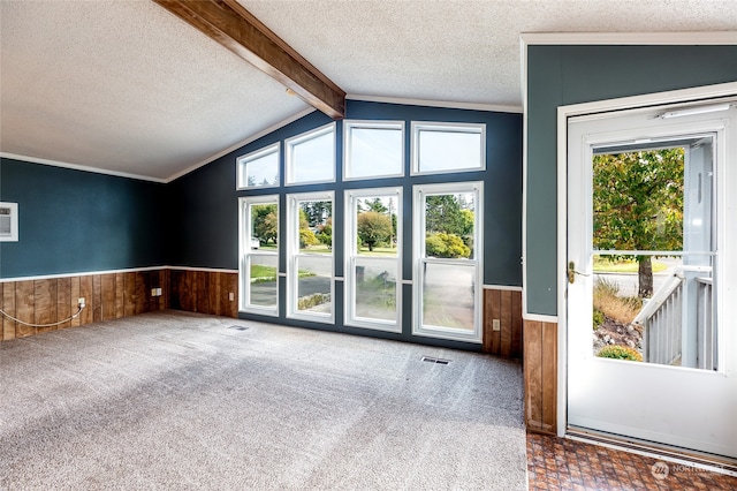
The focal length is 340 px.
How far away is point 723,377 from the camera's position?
2018 millimetres

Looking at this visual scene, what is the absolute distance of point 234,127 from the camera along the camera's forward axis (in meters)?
4.80

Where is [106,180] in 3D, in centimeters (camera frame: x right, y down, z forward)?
(-413, -103, 542)

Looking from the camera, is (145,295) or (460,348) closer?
(460,348)

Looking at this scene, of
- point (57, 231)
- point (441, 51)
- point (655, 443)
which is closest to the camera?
point (655, 443)

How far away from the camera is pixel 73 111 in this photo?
3682 millimetres

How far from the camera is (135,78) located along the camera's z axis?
3.29 m

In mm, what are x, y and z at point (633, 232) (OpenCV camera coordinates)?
(1722, -86, 2230)

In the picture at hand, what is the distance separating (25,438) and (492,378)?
3.48 metres

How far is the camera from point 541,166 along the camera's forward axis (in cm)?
235

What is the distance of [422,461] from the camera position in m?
2.00

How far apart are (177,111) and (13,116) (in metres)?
1.59

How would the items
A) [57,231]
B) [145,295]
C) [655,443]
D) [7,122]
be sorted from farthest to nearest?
[145,295], [57,231], [7,122], [655,443]

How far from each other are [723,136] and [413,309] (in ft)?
9.97

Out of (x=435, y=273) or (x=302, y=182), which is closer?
(x=435, y=273)

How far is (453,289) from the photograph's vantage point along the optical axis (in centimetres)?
411

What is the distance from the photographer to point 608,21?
2.05m

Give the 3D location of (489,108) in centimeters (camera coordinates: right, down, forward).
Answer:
(134, -150, 379)

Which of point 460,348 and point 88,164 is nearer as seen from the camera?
point 460,348

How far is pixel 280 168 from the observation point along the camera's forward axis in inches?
202

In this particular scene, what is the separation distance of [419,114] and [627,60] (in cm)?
225

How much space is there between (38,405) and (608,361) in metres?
4.17

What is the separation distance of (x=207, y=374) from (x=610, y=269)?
345 centimetres
